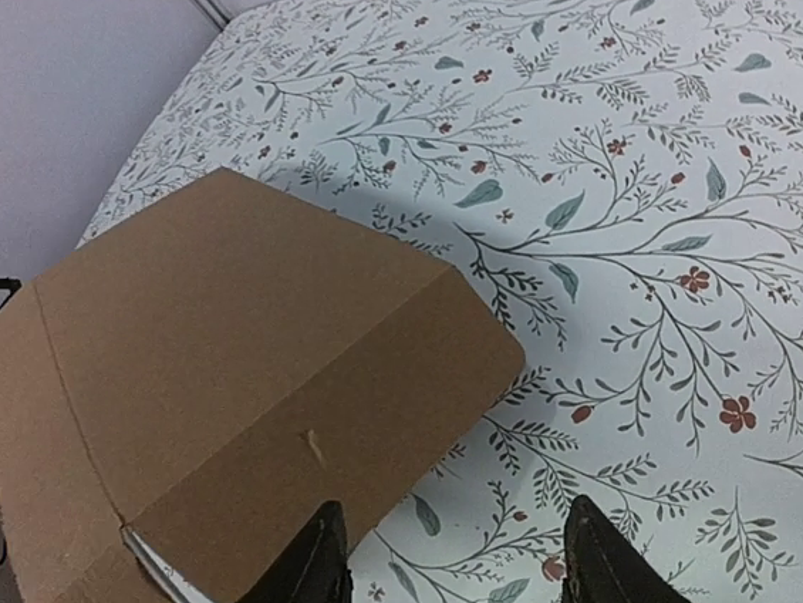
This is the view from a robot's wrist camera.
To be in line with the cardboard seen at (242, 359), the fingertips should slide 0.087 m to the left.
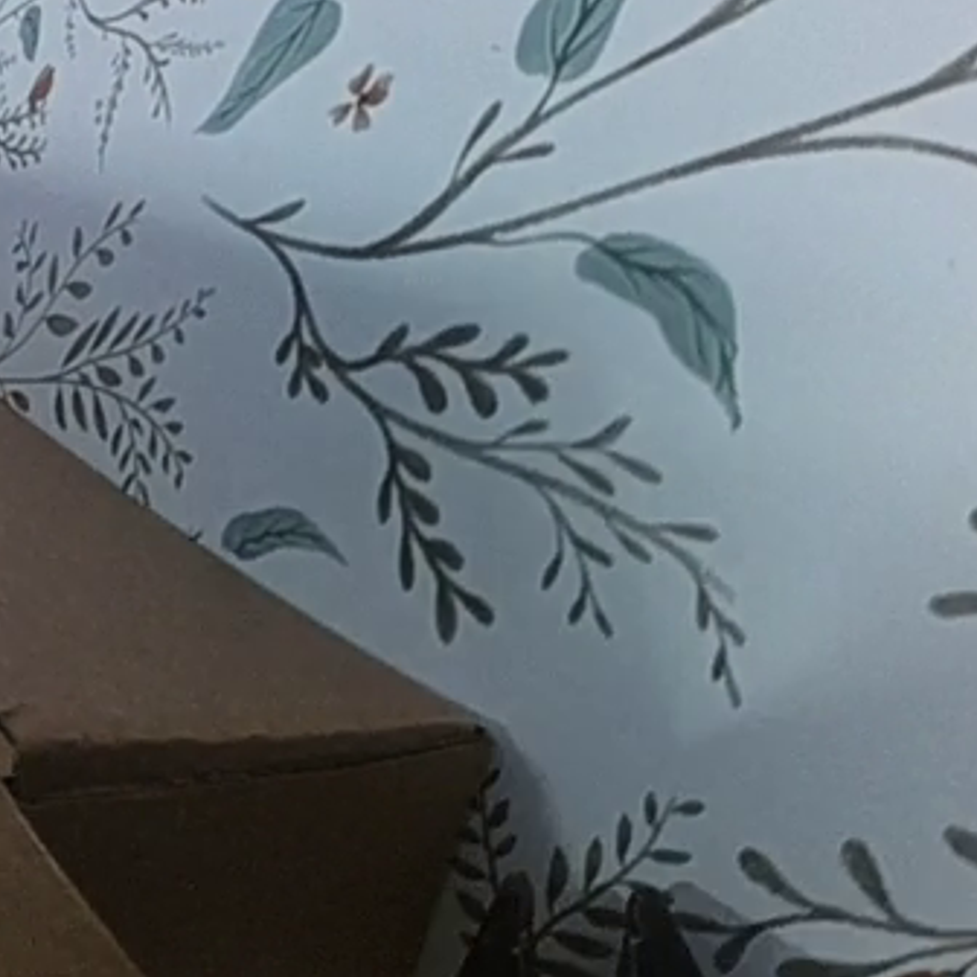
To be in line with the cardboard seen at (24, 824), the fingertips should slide 0.037 m to the left.
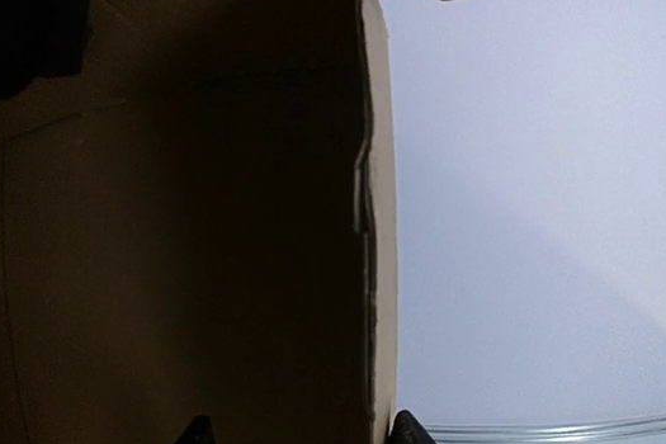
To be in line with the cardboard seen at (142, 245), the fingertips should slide 0.053 m to the left.
